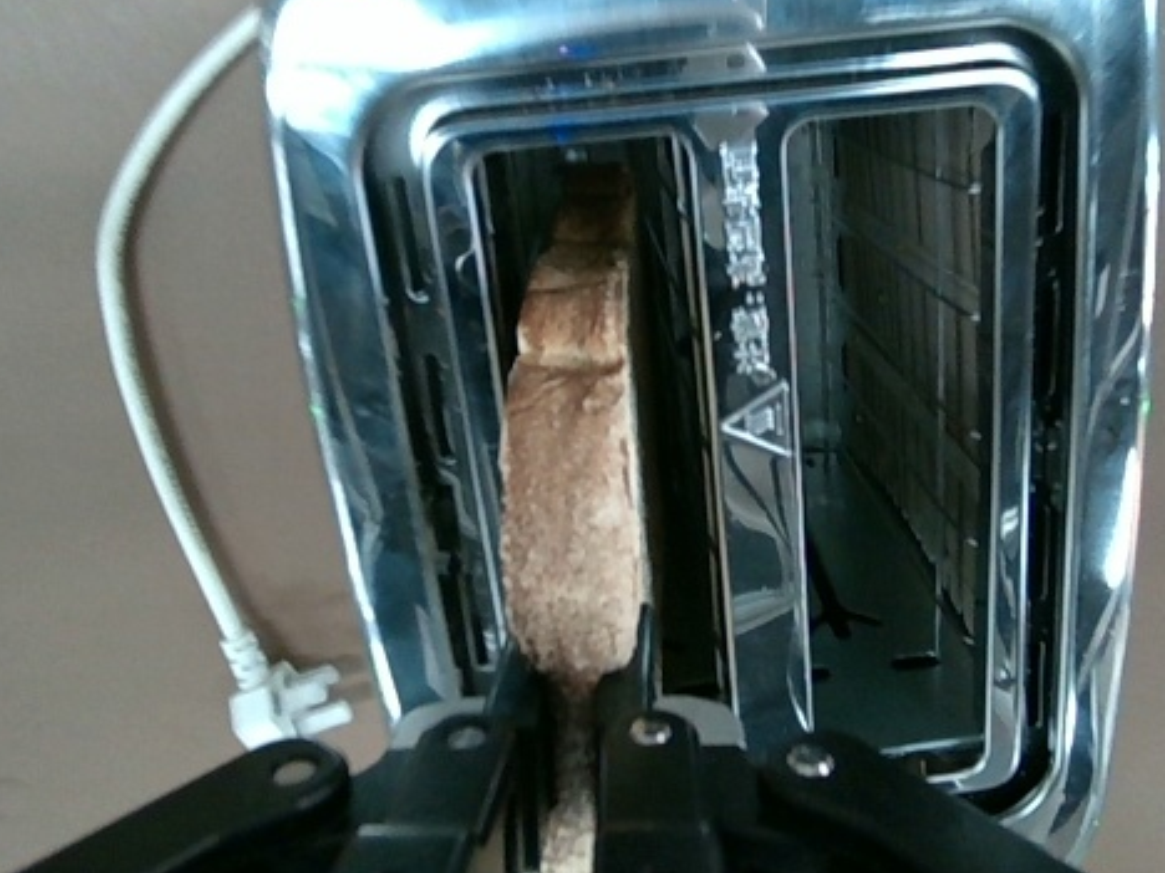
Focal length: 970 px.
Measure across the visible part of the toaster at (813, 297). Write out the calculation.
Physical size: about 15.0 cm
Edge pixels: (291, 274), (1149, 313)
Size in pixels = sqrt((1149 - 291)^2 + (313 - 274)^2) = 859 px
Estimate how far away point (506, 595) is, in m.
0.132
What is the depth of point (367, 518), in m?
0.174
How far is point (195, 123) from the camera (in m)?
0.326
